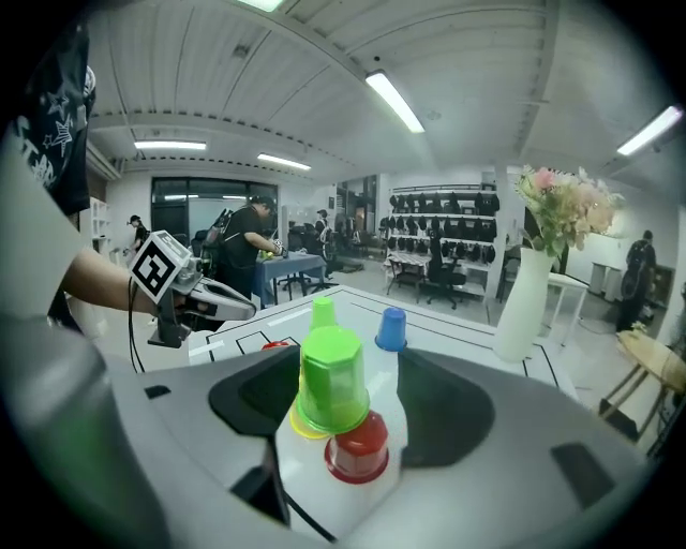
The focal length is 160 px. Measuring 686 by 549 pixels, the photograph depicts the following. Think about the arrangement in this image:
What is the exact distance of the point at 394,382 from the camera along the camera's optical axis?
0.239 m

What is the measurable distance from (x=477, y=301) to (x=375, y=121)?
11.531 feet

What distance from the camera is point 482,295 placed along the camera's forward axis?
258.4cm

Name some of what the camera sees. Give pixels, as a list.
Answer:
- yellow cup (295, 426)
- green cup (334, 383)
- red cup (361, 449)

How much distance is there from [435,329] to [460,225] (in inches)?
108.61

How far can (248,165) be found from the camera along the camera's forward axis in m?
3.506

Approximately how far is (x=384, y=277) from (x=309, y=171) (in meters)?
3.836

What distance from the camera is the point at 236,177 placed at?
11.892 feet

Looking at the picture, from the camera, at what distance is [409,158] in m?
3.227

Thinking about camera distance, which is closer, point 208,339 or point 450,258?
point 208,339

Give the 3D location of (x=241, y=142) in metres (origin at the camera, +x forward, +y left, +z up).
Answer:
(2.346, 2.135, 2.548)

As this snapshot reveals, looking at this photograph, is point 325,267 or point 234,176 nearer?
point 325,267

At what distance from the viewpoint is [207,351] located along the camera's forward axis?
26.3 centimetres

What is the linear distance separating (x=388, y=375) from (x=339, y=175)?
17.585 feet

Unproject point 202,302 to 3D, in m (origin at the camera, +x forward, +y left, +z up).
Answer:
(0.177, 0.205, -0.046)

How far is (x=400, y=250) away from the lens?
3.150 meters

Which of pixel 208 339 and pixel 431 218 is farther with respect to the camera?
pixel 431 218

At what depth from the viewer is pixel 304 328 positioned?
0.394m
